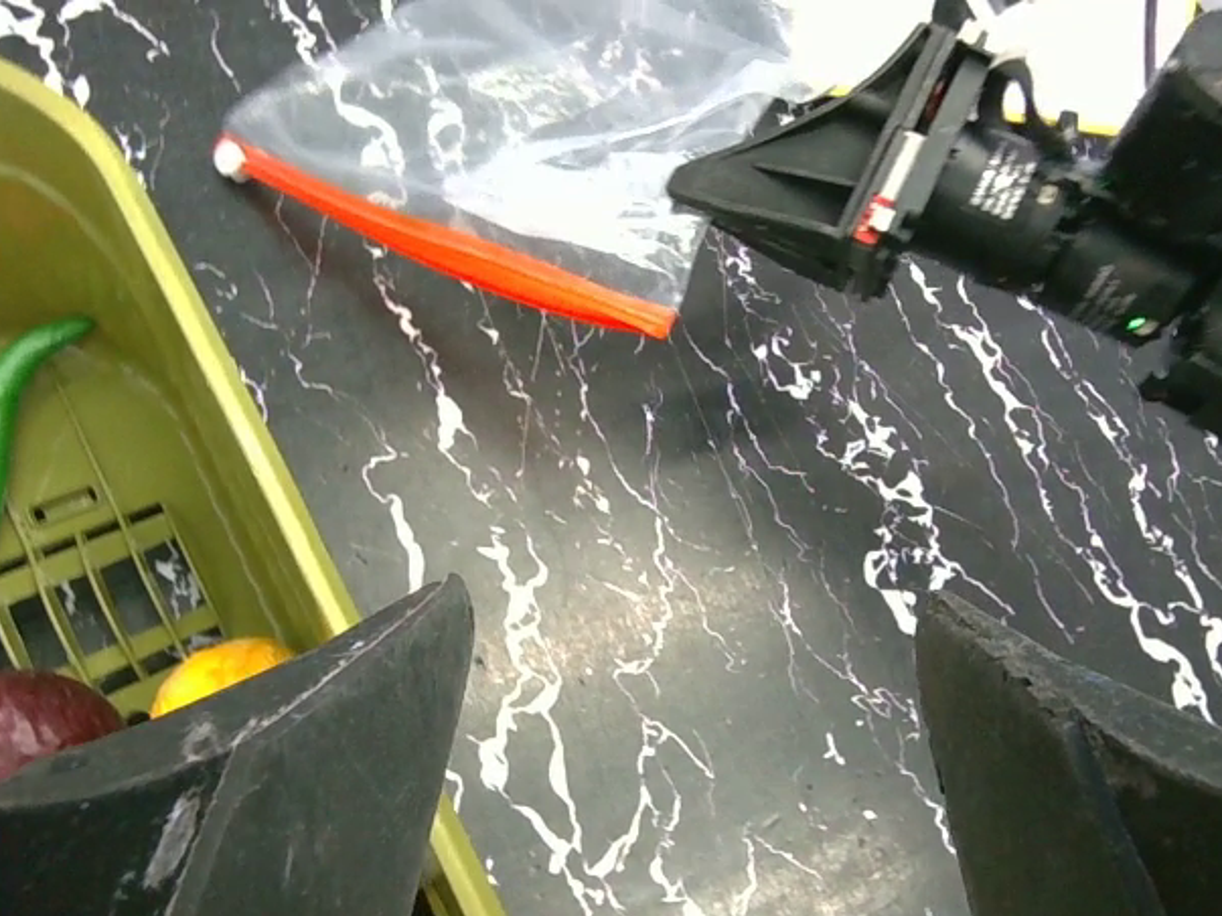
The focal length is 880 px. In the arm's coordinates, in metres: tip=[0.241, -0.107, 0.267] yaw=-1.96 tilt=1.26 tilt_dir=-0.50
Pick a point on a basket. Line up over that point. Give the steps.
Basket: pixel (157, 556)
Where the gripper would land: (503, 742)
Error right in the picture ≈ -0.145 m
Error up in the picture ≈ 0.065 m
Picture right, in the arm's axes = (cos(yaw), sin(yaw)) = (cos(-1.96), sin(-1.96)) = (-0.379, -0.925)
Picture up, in the arm's axes = (-sin(yaw), cos(yaw)) = (0.925, -0.379)
Move = error right * picture right + error up * picture up = -0.145 * (-0.379, -0.925) + 0.065 * (0.925, -0.379) = (0.115, 0.109) m
New position = tip + move = (0.241, -0.107) + (0.115, 0.109) = (0.356, 0.002) m
Distance to move = sqrt(0.115^2 + 0.109^2) = 0.158 m
Lined up to begin with (within 0.02 m)? 0.158 >= 0.02, so no
